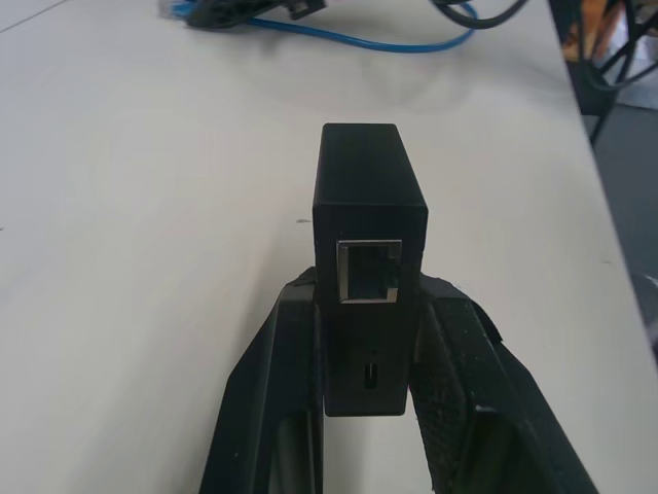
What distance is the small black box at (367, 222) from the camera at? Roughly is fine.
0.07 m from the camera.
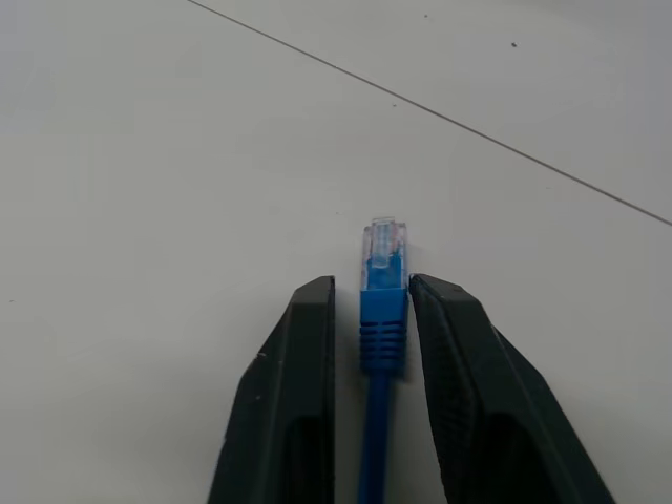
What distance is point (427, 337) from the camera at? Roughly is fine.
0.08 m from the camera.
